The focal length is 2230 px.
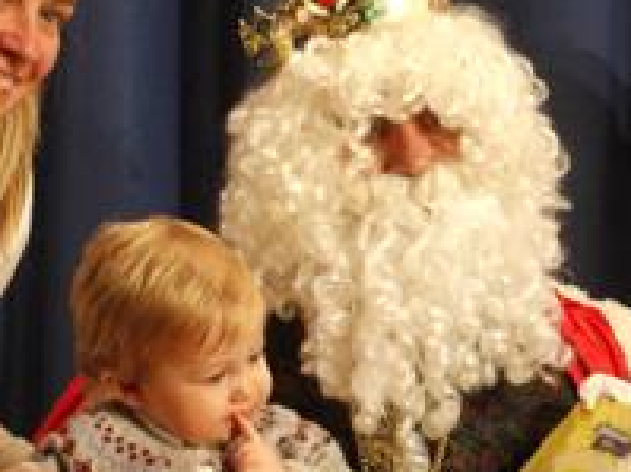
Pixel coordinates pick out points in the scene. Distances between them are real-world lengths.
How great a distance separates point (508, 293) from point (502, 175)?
0.16m

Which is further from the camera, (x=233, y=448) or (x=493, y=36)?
(x=493, y=36)

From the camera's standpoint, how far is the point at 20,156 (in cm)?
227

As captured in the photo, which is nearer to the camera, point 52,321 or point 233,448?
point 233,448

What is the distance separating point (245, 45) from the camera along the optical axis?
9.13ft

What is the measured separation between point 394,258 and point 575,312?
0.80ft

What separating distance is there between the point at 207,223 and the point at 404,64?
50cm

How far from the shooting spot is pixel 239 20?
294 cm

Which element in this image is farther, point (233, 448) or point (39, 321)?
point (39, 321)

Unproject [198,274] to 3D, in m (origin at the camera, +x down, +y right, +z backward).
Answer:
(0.04, -0.11, -2.18)

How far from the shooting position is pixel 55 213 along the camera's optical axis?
2.88 metres

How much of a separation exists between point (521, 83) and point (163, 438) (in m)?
0.72

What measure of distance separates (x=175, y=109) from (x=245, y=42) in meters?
0.22

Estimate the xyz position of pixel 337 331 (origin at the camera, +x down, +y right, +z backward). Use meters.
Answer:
(0.11, 0.03, -2.53)

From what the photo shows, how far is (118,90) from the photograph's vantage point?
9.40 ft

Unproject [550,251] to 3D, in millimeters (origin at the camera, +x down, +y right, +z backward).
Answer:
(19, 277, -2638)

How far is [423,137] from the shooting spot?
8.60 ft

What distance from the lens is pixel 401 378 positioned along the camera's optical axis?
8.12 feet

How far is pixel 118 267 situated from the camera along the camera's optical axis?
2195 millimetres

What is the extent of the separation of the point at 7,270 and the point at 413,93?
527mm

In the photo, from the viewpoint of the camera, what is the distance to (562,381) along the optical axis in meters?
2.56
